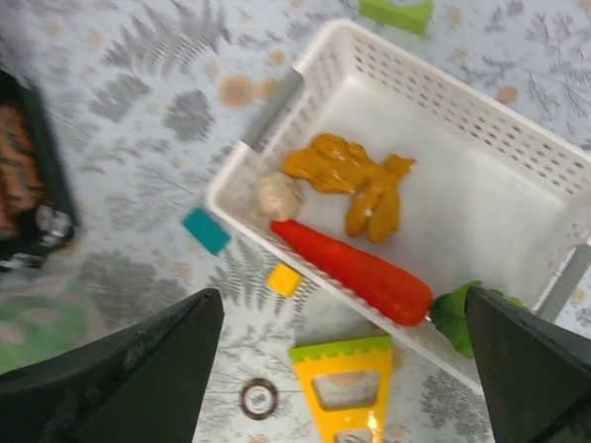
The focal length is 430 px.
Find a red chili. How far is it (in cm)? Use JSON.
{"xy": [358, 269], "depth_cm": 39.5}
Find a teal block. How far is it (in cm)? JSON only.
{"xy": [207, 228], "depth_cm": 44.4}
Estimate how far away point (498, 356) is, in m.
0.117
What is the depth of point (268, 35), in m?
0.480
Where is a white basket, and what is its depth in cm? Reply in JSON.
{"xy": [555, 169], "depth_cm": 37.4}
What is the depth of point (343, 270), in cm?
40.0
